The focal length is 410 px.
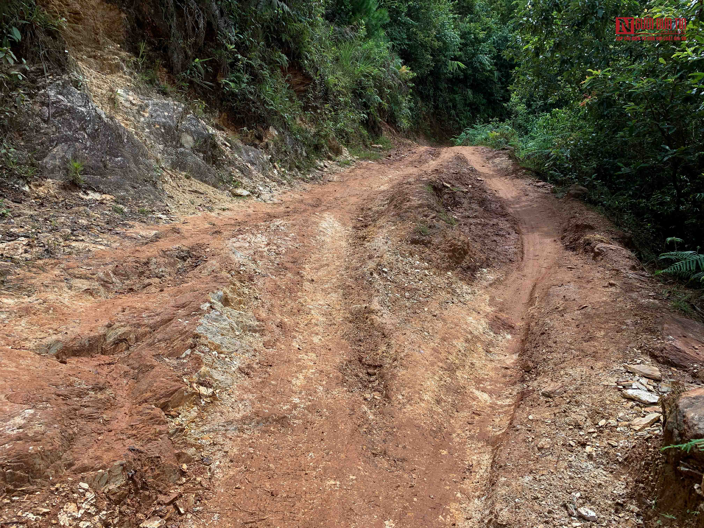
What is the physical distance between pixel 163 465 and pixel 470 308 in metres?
3.96

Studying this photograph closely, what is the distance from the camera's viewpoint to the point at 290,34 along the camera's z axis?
10.5 m

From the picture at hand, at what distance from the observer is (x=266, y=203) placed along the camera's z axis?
761cm

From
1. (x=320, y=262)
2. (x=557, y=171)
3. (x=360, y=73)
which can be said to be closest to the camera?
(x=320, y=262)

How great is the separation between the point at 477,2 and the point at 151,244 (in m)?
26.8

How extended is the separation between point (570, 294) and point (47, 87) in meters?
7.23

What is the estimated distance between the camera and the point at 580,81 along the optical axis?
916 centimetres

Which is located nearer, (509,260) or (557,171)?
(509,260)

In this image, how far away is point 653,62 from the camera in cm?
689

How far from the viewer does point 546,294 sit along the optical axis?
5453 millimetres

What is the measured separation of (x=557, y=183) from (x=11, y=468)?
10.9 metres

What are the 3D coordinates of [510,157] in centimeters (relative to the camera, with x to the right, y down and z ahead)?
(487, -328, 1260)

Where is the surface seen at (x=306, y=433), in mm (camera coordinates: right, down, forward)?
(-372, 1394, 3361)

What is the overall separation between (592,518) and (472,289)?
137 inches

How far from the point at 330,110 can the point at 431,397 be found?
10.3 m

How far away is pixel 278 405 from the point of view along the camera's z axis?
3.56 metres

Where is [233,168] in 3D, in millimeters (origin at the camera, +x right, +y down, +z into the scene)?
(-2287, -1831, 7875)

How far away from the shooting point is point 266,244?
229 inches

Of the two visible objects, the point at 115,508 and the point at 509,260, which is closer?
the point at 115,508

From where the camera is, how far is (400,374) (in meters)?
4.02

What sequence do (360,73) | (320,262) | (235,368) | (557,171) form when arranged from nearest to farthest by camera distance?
(235,368) → (320,262) → (557,171) → (360,73)

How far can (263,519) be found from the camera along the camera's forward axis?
2.64 m

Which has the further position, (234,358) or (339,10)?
(339,10)
